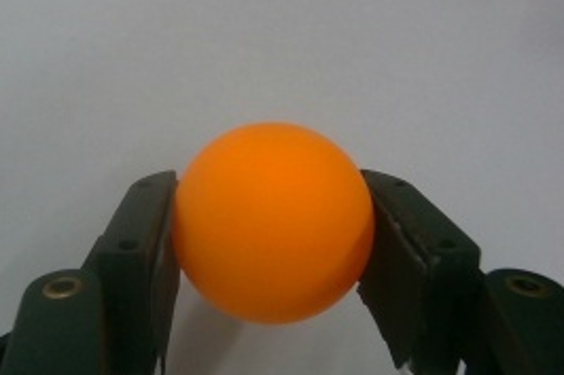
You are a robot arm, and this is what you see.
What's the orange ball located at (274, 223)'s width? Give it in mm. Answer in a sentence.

The real-world width of the orange ball located at (274, 223) is close to 33 mm.

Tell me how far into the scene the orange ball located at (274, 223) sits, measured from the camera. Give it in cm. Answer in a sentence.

Along the camera's viewing axis, the orange ball located at (274, 223) is 6.8 cm out.

